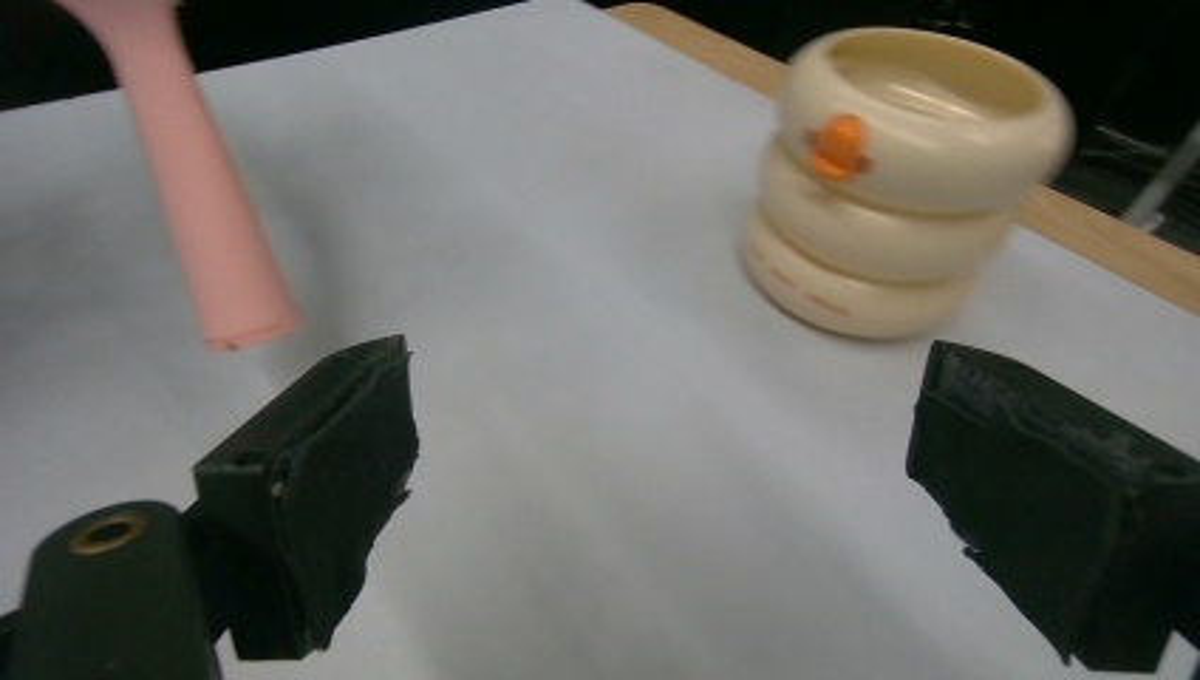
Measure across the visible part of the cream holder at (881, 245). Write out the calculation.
Physical size ~ 8.8 cm
Edge pixels: (762, 191), (984, 258)
Apparent size = sqrt((984 - 762)**2 + (258 - 191)**2) = 232 px
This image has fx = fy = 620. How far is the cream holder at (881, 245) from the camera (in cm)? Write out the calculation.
Depth = focal length * physical size / apparent size = 620 * 8.8 / 232 = 23.5 cm
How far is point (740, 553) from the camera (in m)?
0.198
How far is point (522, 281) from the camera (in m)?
0.281
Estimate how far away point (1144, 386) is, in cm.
25.7
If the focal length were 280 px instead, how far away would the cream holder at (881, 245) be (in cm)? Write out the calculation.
Depth = focal length * physical size / apparent size = 280 * 8.8 / 232 = 10.6 cm
